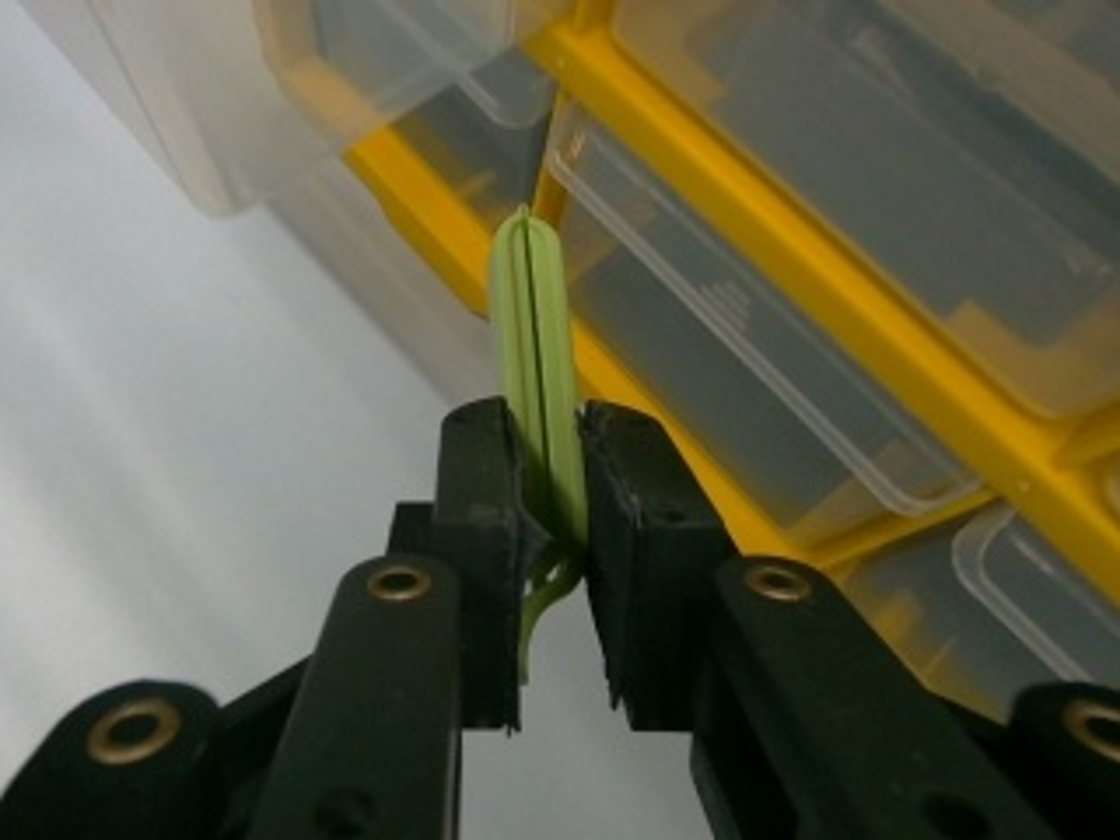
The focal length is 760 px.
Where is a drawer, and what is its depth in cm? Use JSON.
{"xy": [656, 253], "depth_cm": 16.7}
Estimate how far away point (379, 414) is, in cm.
25.2
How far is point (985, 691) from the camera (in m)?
0.188
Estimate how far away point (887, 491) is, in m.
0.148
